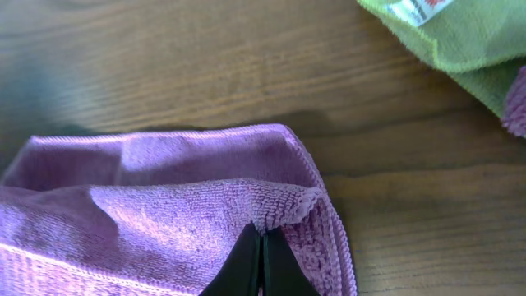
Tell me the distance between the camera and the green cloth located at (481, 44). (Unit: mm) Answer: Around 135 mm.
